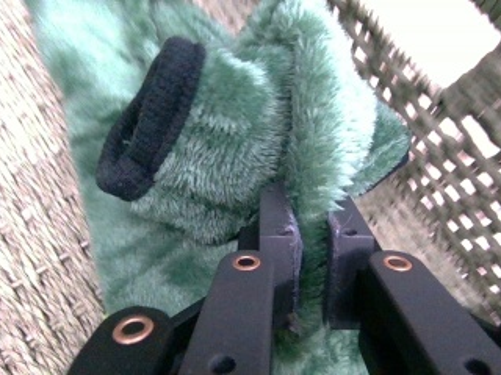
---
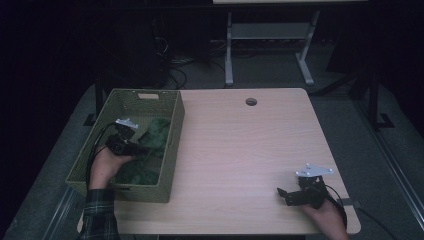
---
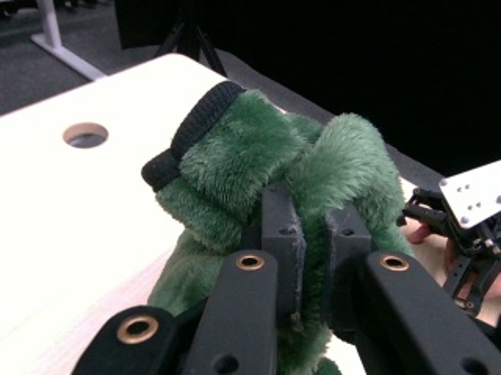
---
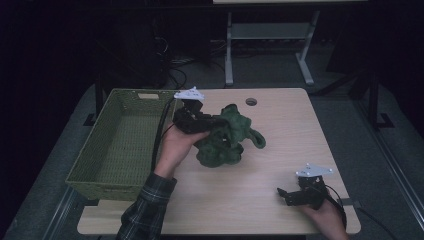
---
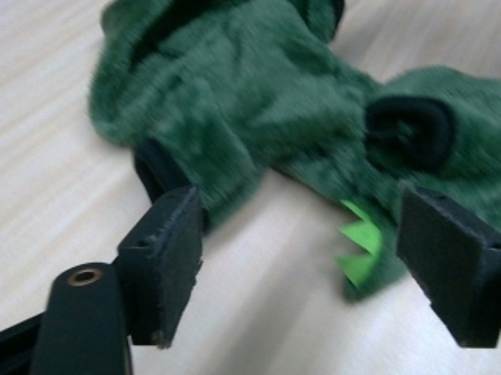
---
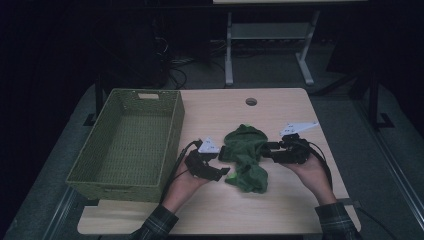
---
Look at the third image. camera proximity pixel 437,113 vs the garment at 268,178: The garment at 268,178.
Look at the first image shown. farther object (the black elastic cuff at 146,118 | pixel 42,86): Pixel 42,86.
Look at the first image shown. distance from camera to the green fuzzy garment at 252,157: 5 inches.
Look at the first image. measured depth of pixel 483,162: 5 inches.
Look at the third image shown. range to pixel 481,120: 29 inches.
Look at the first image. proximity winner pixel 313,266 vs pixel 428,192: Pixel 313,266.
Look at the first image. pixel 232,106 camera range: 4 inches.
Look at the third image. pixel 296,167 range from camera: 4 inches.
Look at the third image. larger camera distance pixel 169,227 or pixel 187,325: Pixel 169,227.
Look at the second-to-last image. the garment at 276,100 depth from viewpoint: 6 inches.
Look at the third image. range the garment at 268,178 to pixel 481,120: 33 inches.
